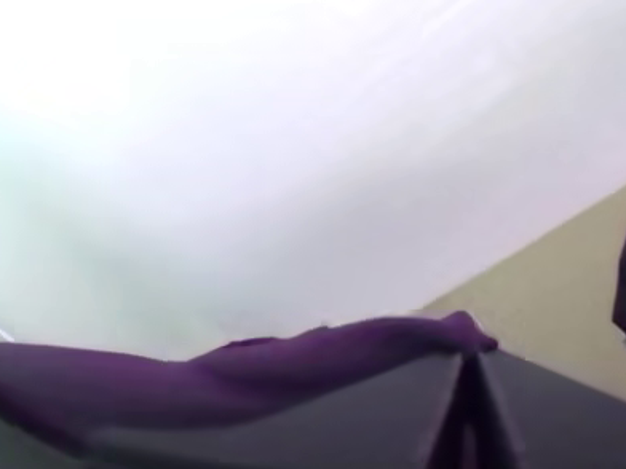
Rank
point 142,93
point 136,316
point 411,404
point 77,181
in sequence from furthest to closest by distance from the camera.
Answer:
1. point 136,316
2. point 77,181
3. point 142,93
4. point 411,404

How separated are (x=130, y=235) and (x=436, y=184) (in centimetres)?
47.6

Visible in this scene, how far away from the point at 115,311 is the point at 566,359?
0.803m

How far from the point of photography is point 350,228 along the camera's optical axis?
2.451 ft

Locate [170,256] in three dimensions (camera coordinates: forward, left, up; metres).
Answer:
(0.846, 0.228, -0.034)

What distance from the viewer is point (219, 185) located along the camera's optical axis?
736 mm

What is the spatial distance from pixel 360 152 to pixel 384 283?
0.755 feet

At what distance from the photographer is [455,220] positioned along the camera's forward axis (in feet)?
2.324

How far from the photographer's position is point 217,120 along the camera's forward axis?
2.192 feet

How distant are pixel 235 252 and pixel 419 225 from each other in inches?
10.92

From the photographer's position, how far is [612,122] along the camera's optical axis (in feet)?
1.857

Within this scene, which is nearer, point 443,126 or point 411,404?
point 411,404

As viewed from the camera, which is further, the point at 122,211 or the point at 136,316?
the point at 136,316

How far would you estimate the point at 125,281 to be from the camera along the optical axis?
2.986 feet

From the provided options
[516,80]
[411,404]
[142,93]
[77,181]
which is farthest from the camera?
[77,181]

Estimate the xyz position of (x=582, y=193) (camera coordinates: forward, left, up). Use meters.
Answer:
(0.641, -0.342, 0.052)

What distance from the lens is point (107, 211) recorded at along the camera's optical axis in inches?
31.68

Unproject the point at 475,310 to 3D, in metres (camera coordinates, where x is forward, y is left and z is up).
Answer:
(0.568, -0.172, -0.083)

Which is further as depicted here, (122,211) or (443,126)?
(122,211)

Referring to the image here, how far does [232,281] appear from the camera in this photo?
2.822 feet

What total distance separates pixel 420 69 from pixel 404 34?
0.046 m

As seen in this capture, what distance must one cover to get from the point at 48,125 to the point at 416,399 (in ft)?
2.567

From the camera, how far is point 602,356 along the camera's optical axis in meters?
0.402
